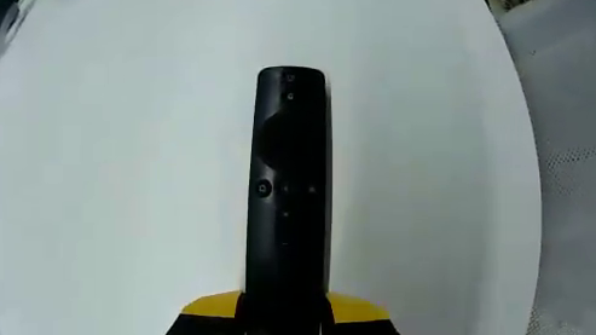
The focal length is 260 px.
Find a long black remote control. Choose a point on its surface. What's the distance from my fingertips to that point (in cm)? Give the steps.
Where the fingertips would meet: at (280, 265), depth ≈ 12.4 cm
Long black remote control: at (285, 290), depth ≈ 10.3 cm
Forward = object depth − fingertip depth = 10.3 − 12.4 = -2.1 cm
Right of the fingertips ≈ 0.3 cm
Down from the fingertips ≈ 0.4 cm
Straight-line distance = √(forward² + right² + down²) = √((-2.1)² + 0.3² + 0.4²) = 2.2 cm
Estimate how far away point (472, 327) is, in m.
0.110
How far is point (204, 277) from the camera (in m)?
0.122
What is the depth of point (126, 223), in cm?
12.8
